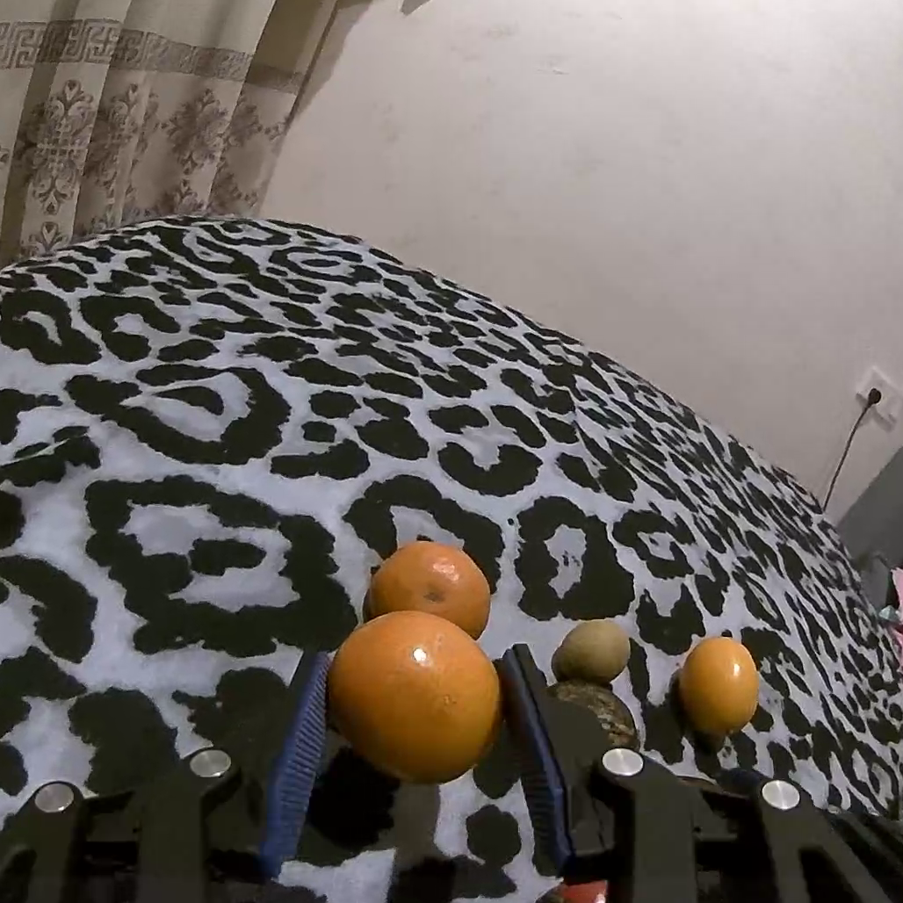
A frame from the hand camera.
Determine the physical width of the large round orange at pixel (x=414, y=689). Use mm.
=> I'd estimate 39 mm.
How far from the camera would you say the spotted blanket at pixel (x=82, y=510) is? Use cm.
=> Somewhere near 15.8 cm.
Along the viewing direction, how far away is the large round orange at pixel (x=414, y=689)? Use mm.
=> Depth: 105 mm.
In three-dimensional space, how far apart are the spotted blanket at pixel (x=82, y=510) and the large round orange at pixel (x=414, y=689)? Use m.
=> They're about 0.130 m apart.
